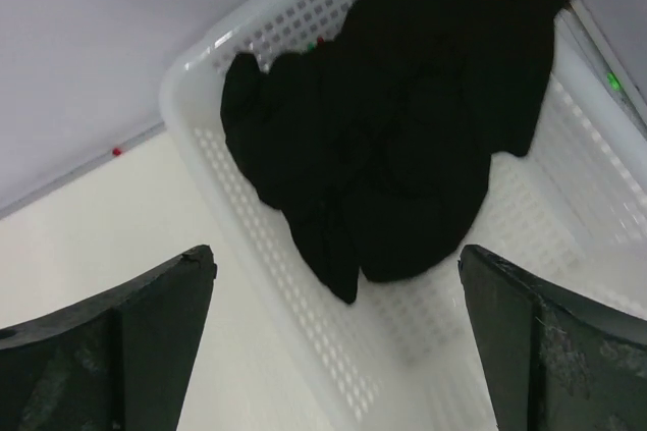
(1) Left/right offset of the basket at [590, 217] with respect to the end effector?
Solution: right by 20.4 cm
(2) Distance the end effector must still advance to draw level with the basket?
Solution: 13.6 cm
